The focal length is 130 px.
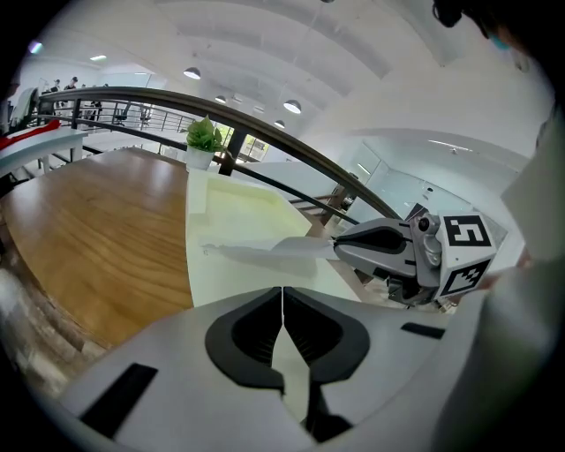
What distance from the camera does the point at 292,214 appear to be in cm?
42.2

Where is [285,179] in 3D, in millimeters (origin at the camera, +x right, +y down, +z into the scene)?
(52, -682, 1972)

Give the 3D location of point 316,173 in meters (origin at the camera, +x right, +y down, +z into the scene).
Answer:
(0.563, -0.835, 2.073)

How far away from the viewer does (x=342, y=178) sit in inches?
25.75

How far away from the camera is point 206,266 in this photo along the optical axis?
0.18 meters

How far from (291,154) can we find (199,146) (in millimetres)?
387

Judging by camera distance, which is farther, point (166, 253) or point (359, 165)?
point (359, 165)

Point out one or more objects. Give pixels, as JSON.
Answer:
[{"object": "sheet", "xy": [302, 248]}]

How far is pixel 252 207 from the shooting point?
1.334 feet

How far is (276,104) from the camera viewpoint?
13.437ft

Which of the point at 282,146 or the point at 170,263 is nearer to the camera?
the point at 170,263

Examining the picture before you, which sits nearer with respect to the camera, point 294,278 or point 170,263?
point 170,263

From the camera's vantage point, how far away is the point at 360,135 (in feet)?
7.62

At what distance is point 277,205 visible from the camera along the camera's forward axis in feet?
1.53

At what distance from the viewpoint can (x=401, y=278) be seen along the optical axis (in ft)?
0.40

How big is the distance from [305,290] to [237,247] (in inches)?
7.35

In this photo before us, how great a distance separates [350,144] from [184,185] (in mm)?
3661

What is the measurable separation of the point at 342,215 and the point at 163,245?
87.4 cm
